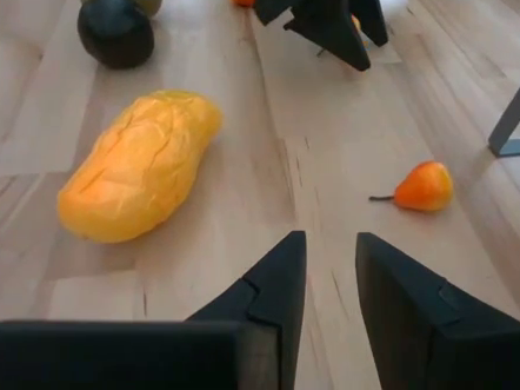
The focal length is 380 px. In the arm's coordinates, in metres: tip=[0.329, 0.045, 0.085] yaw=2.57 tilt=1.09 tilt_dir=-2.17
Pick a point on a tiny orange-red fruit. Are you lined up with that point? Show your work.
Tiny orange-red fruit: at (425, 186)
Where the gripper would land if lowered straight down: (311, 358)
Offset right in the image ≈ 0.068 m
Offset up in the image ≈ 0.092 m
Image right, in the arm's axes = (cos(yaw), sin(yaw)) = (cos(2.57), sin(2.57)) = (-0.841, 0.541)
Image up, in the arm's axes = (-sin(yaw), cos(yaw)) = (-0.541, -0.841)
Move = offset right × image right + offset up × image up = 0.068 × (-0.841, 0.541) + 0.092 × (-0.541, -0.841) = (-0.107, -0.041) m
Goal = tip + move = (0.329, 0.045) + (-0.107, -0.041) = (0.222, 0.004) m
Distance to move = √((-0.107)² + (-0.041)²) = 0.115 m
Lined up (within 0.02 m)? 0.115 ≥ 0.02, so no
